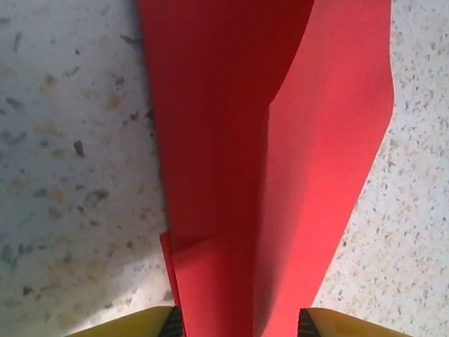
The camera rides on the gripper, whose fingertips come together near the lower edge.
[request] Along the approach direction, how far is the red paper near (266, 21) past the fingertips (centimeters)? Roughly is fine. Write numbers in words.
[reply] Four centimetres
[request] In the robot's wrist image, does the tool tip move up or down to aim at the red paper near (266, 21)?
[reply] Up
